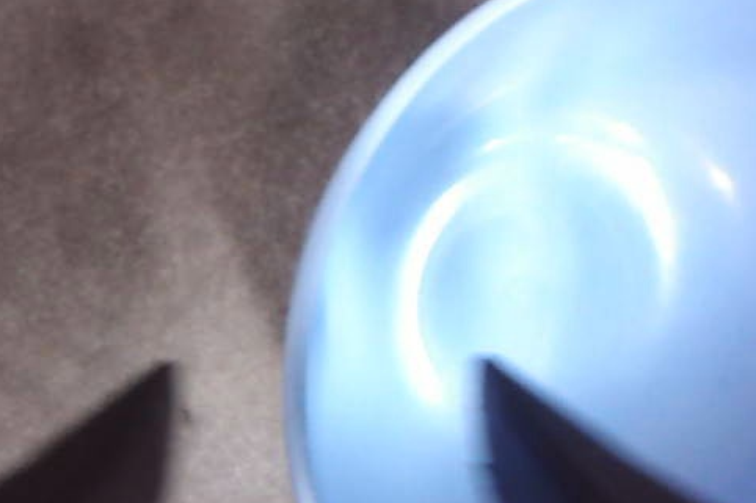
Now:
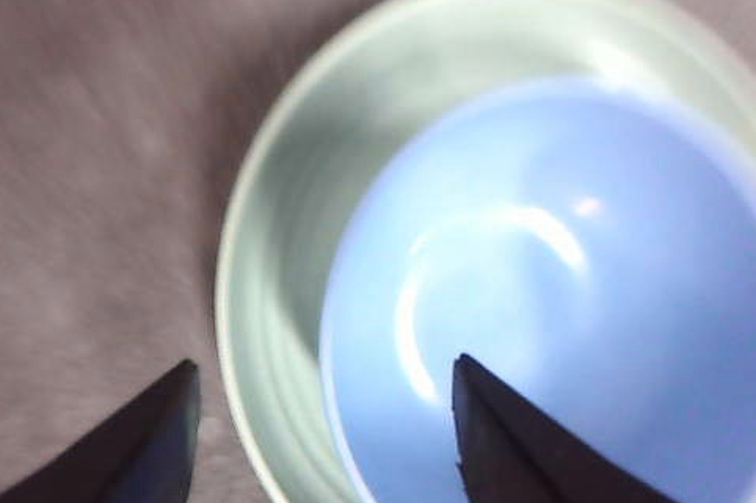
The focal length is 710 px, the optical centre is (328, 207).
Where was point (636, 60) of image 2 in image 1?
out of view
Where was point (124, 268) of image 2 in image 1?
out of view
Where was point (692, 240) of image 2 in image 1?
out of view
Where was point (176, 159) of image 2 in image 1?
out of view
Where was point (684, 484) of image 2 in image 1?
out of view
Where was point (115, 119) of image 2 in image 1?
out of view
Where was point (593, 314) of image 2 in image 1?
out of view
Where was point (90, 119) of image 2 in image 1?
out of view
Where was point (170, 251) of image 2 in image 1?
out of view
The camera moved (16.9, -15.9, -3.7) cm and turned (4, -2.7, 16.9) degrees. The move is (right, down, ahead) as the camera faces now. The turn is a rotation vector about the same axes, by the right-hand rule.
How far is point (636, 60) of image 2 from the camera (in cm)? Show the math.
In image 1: out of view, so can't triangulate
Estimated depth ≈ 24.1 cm
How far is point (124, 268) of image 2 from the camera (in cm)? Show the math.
In image 1: out of view, so can't triangulate
Estimated depth ≈ 22.5 cm
